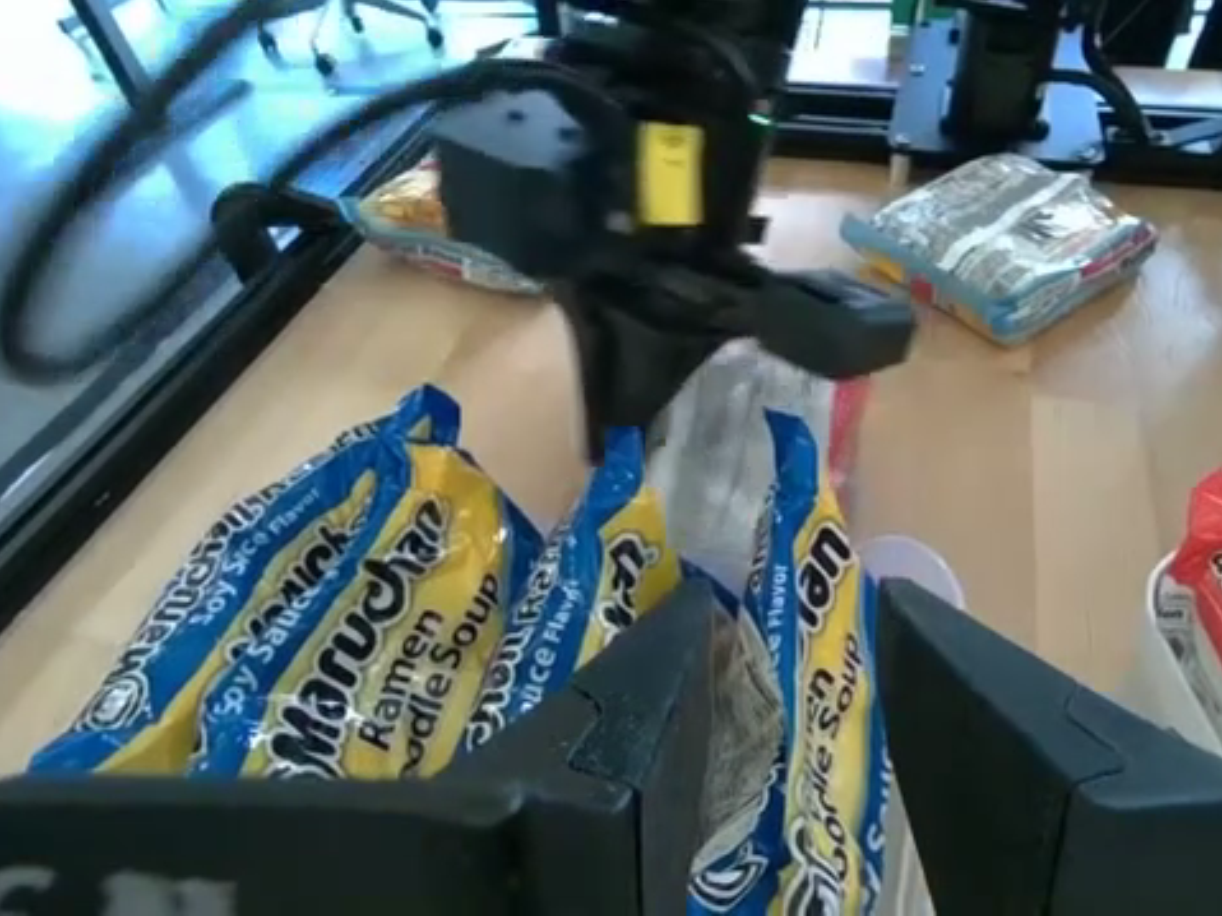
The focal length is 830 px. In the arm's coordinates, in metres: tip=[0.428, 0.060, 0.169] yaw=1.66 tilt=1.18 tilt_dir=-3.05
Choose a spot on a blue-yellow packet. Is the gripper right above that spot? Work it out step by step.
Blue-yellow packet: at (804, 866)
Going straight down, the gripper lands at: (778, 823)
Error right in the image: about 0.004 m
Error up in the image: about -0.006 m
Image right, in the arm's axes = (cos(yaw), sin(yaw)) = (cos(1.66), sin(1.66)) = (-0.089, 0.996)
Image up, in the arm's axes = (-sin(yaw), cos(yaw)) = (-0.996, -0.089)
Move = error right * image right + error up * image up = 0.004 * (-0.089, 0.996) + (-0.006) * (-0.996, -0.089) = (0.006, 0.005) m
Goal = tip + move = (0.428, 0.060) + (0.006, 0.005) = (0.434, 0.065) m
Distance to move = sqrt(0.006^2 + 0.005^2) = 0.008 m
Lined up (within 0.02 m)? 0.008 < 0.02, so yes
